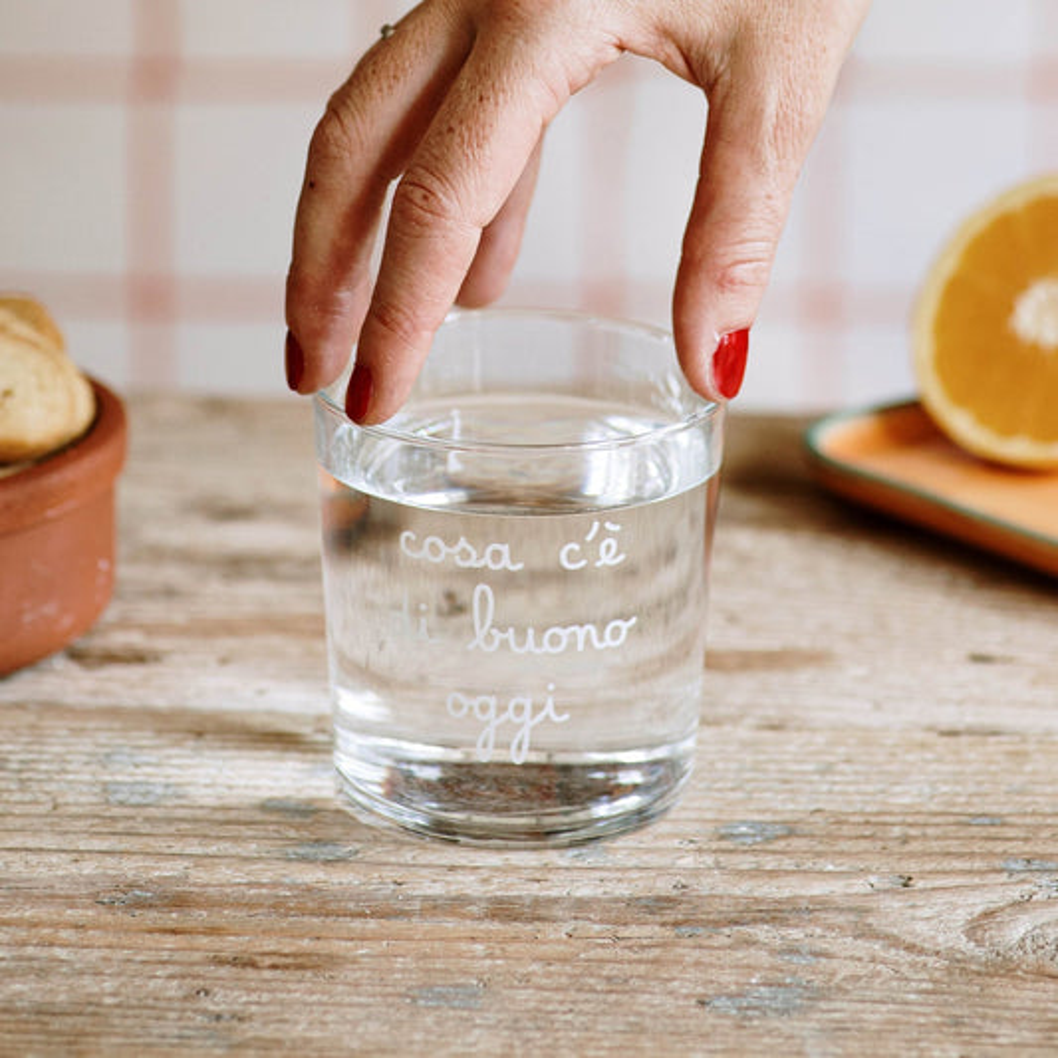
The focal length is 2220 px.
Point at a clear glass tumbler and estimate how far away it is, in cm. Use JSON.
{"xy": [519, 580], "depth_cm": 43.4}
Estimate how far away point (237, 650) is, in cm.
55.0
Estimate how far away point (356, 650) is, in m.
0.465
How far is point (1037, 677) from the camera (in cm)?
54.0
